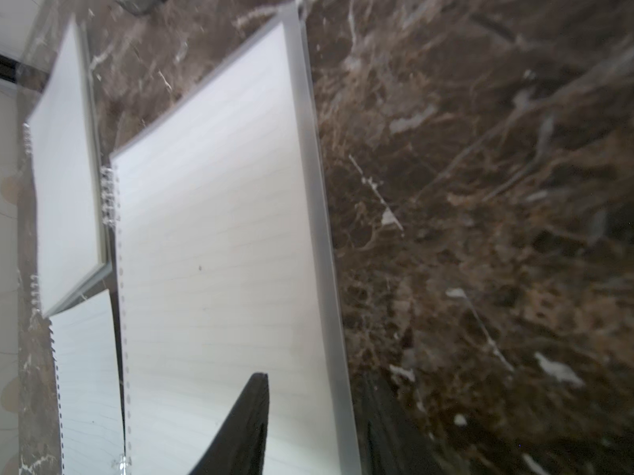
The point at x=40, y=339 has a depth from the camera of 34.0 cm.
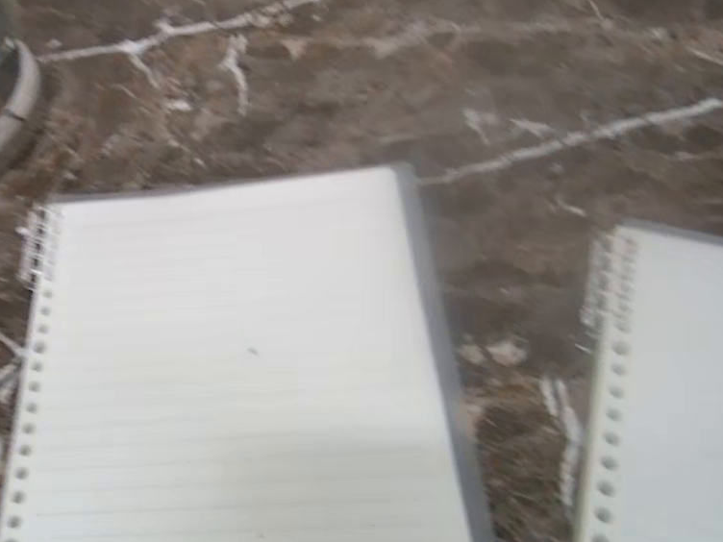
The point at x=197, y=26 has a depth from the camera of 42.4 cm.
